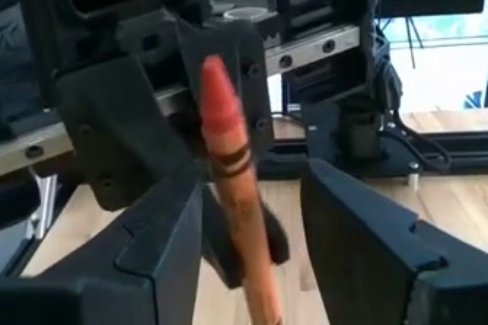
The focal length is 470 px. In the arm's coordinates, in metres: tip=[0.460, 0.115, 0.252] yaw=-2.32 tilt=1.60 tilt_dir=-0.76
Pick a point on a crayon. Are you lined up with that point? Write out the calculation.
Crayon: at (230, 178)
Going straight down, the gripper lands at: (262, 239)
Gap right in the picture ≈ -0.007 m
Gap up in the picture ≈ -0.009 m (measured in the arm's xy plane; from this camera angle, the point appears above the landing spot)
Picture right, in the arm's axes = (cos(yaw), sin(yaw)) = (cos(-2.32), sin(-2.32)) = (-0.681, -0.732)
Picture up, in the arm's axes = (-sin(yaw), cos(yaw)) = (0.732, -0.681)
Move = gap right * picture right + gap up * picture up = -0.007 * (-0.681, -0.732) + (-0.009) * (0.732, -0.681) = (-0.002, 0.011) m
New position = tip + move = (0.460, 0.115) + (-0.002, 0.011) = (0.458, 0.126) m
Length of the move = sqrt((-0.002)^2 + 0.011^2) = 0.011 m
Lined up (within 0.02 m)? 0.011 < 0.02, so yes
